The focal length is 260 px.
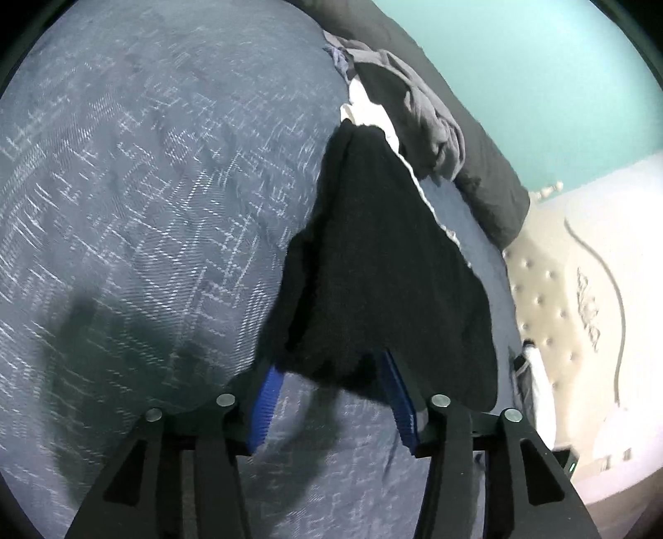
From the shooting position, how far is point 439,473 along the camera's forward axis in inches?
1.75

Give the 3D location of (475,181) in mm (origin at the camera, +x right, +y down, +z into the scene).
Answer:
(531, -370, 781)

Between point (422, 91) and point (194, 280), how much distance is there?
0.658 meters

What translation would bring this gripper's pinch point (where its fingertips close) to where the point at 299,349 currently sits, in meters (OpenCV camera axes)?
(-0.017, 0.000, -0.004)

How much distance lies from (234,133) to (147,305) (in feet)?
0.388

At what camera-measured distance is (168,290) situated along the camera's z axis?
0.088 m

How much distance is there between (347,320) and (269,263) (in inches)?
2.10

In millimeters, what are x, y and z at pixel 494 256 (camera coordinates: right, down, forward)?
(733, -113, 976)

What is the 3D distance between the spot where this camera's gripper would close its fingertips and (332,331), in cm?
0.9

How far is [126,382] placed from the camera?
6.5cm

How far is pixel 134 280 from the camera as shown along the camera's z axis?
7.7cm

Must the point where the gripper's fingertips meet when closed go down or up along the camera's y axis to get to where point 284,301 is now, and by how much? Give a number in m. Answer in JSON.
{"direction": "up", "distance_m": 0.024}

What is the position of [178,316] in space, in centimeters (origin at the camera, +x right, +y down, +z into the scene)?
(-6.3, 1.4, 9.0)

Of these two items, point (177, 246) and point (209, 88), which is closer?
point (177, 246)

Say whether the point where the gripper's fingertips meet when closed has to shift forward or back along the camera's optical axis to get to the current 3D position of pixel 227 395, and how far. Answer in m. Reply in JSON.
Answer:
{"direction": "back", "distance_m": 0.054}

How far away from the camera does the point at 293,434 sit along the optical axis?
11.5 centimetres

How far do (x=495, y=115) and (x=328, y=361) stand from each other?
49.50 inches

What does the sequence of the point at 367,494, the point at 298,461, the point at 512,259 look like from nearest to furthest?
the point at 298,461 < the point at 367,494 < the point at 512,259

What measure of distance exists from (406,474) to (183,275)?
230mm

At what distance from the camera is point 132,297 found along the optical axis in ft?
0.248

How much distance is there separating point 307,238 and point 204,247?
0.069 m

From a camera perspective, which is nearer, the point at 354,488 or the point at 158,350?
the point at 158,350

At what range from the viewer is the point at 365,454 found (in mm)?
148

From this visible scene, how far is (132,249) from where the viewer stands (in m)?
0.078

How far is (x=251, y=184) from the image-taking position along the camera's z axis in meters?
0.135

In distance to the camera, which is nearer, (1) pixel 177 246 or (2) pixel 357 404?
(1) pixel 177 246

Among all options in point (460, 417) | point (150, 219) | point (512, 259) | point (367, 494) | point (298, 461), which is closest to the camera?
point (460, 417)
